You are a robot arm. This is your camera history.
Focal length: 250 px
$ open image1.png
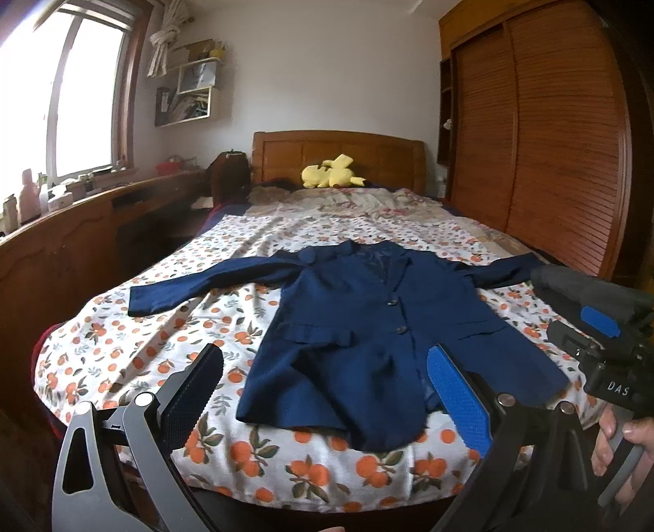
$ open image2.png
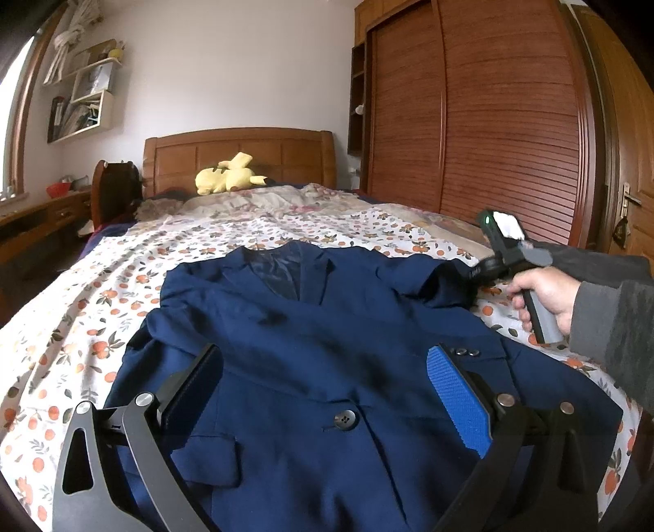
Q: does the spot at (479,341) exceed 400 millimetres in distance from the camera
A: No
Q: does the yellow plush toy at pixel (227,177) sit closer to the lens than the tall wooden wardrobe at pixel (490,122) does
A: No
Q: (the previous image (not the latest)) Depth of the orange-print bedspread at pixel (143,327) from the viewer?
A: 406 millimetres
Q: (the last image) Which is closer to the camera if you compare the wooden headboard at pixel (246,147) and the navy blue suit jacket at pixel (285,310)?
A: The navy blue suit jacket
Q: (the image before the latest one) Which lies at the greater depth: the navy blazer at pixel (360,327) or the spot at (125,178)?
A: The spot at (125,178)
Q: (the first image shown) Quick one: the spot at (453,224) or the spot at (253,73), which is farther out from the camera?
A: The spot at (253,73)
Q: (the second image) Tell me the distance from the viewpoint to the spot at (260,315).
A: 316 millimetres
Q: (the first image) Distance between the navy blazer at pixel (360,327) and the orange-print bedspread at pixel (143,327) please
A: 435 millimetres
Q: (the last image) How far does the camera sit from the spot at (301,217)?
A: 990 millimetres
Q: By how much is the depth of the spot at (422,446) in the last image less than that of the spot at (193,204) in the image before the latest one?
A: 1547 millimetres
